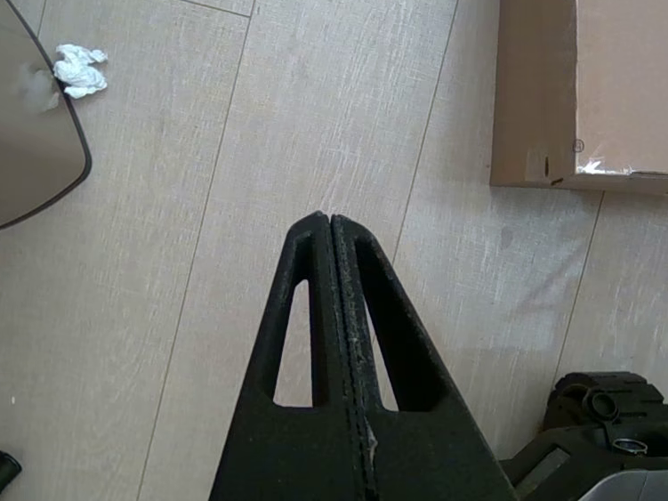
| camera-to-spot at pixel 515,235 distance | 58.9 centimeters |
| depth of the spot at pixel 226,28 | 54.6 centimeters |
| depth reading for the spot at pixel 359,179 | 56.5 centimeters |
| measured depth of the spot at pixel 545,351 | 60.0 centimeters |
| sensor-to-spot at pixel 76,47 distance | 54.0 centimeters |
